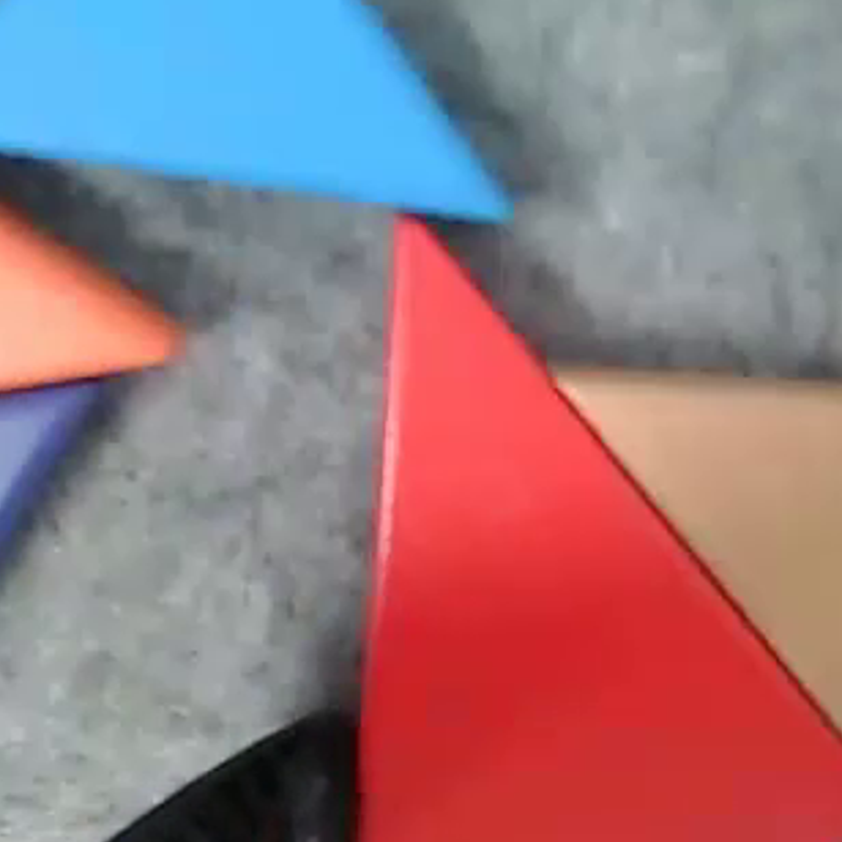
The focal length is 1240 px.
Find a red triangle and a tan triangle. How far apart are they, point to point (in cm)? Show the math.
Red triangle: at (600, 777), depth ≈ 10.9 cm
Tan triangle: at (813, 496), depth ≈ 10.1 cm
Difference across the image ≈ 2.9 cm
Depth difference = 10.9 - 10.1 = 0.8 cm
Distance = sqrt(difference across the image^2 + depth difference^2) = sqrt(2.9^2 + 0.8^2) = 3.0 cm
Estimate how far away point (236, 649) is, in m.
0.11
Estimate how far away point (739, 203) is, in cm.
10.1
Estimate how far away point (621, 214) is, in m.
0.10
